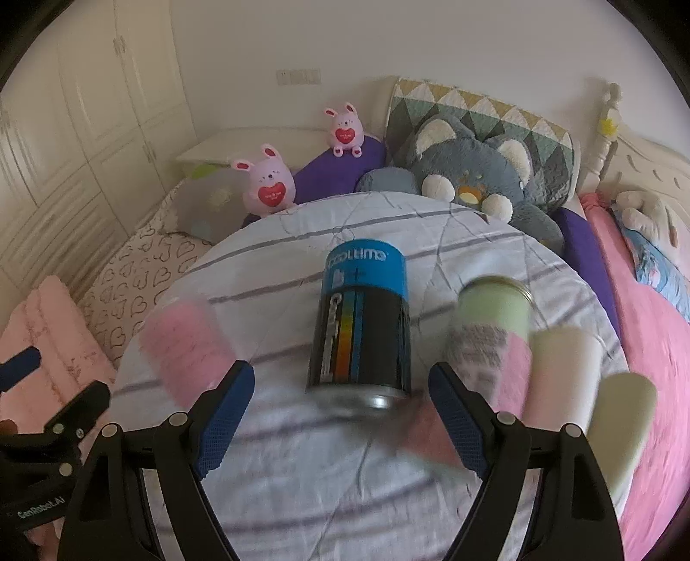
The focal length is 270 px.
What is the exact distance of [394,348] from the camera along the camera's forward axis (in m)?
0.145

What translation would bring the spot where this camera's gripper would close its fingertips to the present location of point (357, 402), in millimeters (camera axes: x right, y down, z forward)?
(8, 20, 4)

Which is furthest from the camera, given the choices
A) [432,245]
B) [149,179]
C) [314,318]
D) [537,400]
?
[149,179]

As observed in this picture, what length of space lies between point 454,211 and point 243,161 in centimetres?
38.9

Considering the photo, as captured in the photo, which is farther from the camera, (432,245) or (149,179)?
(149,179)

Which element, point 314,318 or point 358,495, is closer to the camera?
point 358,495

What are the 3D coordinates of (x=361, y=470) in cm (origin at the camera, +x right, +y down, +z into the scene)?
(1.4, 11.4, 14.7)

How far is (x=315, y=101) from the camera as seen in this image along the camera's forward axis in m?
0.979

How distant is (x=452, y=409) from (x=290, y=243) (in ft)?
0.753

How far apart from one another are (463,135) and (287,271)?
68.5 centimetres

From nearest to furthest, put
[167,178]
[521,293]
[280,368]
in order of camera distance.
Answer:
[521,293]
[280,368]
[167,178]

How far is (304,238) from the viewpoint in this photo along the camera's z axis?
27.6 centimetres

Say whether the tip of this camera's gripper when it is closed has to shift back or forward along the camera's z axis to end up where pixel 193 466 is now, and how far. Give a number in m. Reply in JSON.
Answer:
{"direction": "back", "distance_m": 0.073}

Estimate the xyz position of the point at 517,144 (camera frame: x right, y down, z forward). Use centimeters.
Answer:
(50.6, -43.4, 54.4)

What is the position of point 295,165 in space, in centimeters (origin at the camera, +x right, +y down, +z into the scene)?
(-16.8, -48.6, 90.0)

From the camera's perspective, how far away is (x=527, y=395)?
0.451 feet

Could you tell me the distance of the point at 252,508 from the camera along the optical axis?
128 millimetres

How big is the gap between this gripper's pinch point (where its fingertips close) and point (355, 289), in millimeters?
52

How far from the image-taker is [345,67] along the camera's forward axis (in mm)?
791

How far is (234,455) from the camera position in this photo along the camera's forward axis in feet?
0.493

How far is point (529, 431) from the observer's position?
0.061 metres

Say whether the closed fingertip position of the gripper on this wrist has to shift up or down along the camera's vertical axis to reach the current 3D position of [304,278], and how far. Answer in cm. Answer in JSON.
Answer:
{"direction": "up", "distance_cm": 5.3}

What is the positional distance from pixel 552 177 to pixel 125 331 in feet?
4.939

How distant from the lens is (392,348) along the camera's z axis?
0.144m

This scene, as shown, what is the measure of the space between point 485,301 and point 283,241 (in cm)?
20.4

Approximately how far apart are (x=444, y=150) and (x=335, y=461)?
76.4 centimetres

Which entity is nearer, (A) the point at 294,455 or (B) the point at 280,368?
(A) the point at 294,455
